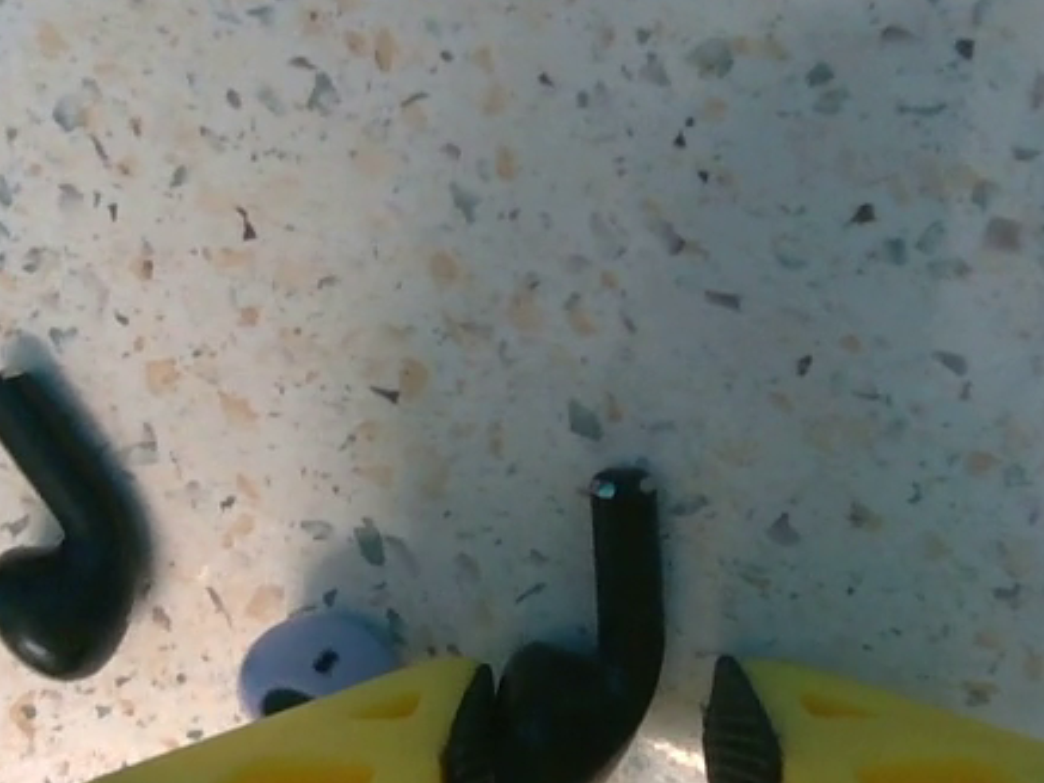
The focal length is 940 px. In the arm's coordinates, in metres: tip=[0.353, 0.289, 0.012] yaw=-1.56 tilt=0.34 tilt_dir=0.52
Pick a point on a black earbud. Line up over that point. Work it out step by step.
Black earbud: at (572, 710)
Spot straight below the gripper: (607, 702)
Error right in the picture ≈ -0.003 m
Error up in the picture ≈ 0.002 m
Picture right, in the arm's axes = (cos(yaw), sin(yaw)) = (cos(-1.56), sin(-1.56)) = (0.011, -1.000)
Picture up, in the arm's axes = (-sin(yaw), cos(yaw)) = (1.000, 0.011)
Move = error right × picture right + error up × picture up = -0.003 × (0.011, -1.000) + 0.002 × (1.000, 0.011) = (0.002, 0.003) m
New position = tip + move = (0.353, 0.289) + (0.002, 0.003) = (0.355, 0.292) m
Length of the move = √(0.002² + 0.003²) = 0.004 m
Lined up before moving (within 0.02 m)? 0.004 < 0.02, so yes
